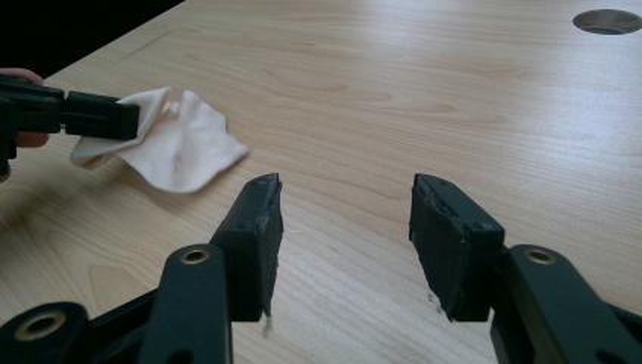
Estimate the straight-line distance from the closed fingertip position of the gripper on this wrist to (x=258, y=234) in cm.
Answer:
4.7

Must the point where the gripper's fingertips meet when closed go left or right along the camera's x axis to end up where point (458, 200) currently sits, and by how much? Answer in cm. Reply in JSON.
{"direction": "right", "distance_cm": 2.6}

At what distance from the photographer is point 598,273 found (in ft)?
0.495

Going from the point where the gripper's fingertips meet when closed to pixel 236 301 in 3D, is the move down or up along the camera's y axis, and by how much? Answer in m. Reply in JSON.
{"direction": "down", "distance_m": 0.021}

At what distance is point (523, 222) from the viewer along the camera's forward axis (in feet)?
0.571

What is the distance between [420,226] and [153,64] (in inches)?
15.65

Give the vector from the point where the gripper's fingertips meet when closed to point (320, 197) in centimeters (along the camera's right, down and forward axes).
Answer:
(-0.9, 0.4, 9.6)

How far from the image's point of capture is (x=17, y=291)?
19.9 centimetres

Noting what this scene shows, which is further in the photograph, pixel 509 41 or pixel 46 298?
pixel 509 41

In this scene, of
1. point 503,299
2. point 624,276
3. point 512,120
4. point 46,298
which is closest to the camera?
point 503,299

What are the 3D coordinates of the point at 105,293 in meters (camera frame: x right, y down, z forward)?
(-0.124, 0.064, 0.188)

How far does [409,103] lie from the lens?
25.7cm

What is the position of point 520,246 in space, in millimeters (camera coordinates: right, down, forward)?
(43, 14, 70)

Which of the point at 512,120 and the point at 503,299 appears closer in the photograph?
the point at 503,299

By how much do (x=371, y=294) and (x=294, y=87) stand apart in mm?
204

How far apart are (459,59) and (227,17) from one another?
31.8cm

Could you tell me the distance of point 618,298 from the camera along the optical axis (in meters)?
0.143

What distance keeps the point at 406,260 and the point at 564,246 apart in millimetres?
77

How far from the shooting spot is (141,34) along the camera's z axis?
1.501ft

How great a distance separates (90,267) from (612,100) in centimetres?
35.9

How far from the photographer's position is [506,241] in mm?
168

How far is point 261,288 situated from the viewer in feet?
0.243

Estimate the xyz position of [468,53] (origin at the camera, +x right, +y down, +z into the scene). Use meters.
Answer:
(0.131, -0.113, 0.290)

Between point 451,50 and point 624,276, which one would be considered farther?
point 451,50

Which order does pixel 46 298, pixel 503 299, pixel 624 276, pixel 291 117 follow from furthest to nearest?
pixel 291 117 > pixel 46 298 > pixel 624 276 > pixel 503 299

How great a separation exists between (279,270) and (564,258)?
0.137m

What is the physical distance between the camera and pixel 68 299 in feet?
0.620
